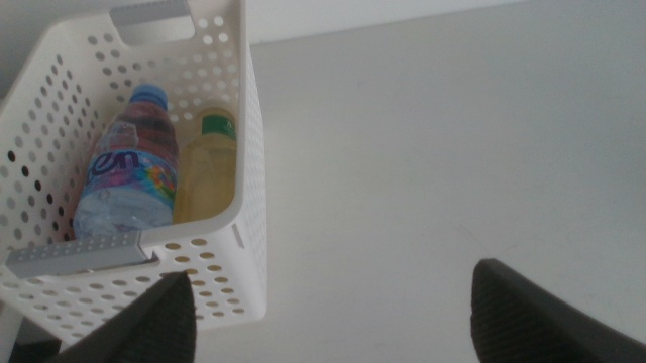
fingertips to the pale-yellow bottle located at (206, 172), forward component along the tool axis only?
=> 27.8 cm or so.
is it lined up with the pale-yellow bottle located at (206, 172) within 5 cm or not
=> No
